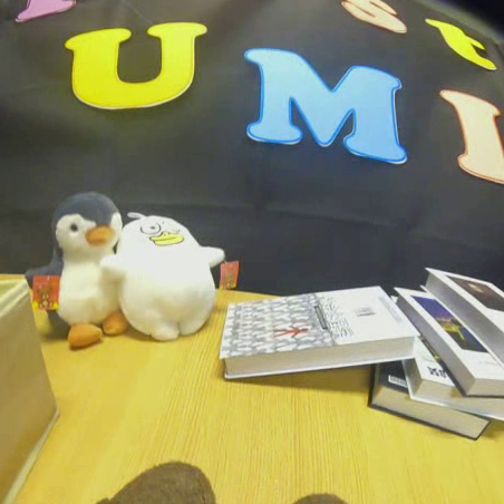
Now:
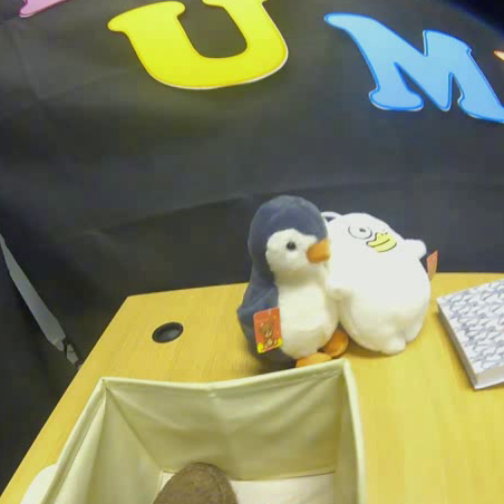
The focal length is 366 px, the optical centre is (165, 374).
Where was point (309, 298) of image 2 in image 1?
[85, 273]
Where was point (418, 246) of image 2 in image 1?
[216, 254]
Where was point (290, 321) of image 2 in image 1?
[66, 290]
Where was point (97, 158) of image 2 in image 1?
[7, 153]
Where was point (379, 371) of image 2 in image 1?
[142, 353]
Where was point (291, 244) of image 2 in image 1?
[74, 226]
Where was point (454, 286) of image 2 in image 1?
[255, 298]
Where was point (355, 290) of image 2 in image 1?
[127, 274]
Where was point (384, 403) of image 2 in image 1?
[122, 367]
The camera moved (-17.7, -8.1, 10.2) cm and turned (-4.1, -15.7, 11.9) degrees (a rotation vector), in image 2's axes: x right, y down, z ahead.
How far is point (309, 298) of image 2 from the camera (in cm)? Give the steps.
Same point in image 1: (85, 273)
Lens distortion: too large to triangulate
Depth by eye ≈ 37.7 cm
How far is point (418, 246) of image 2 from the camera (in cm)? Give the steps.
Same point in image 1: (216, 254)
Lens distortion: too large to triangulate
Depth by eye ≈ 37.5 cm
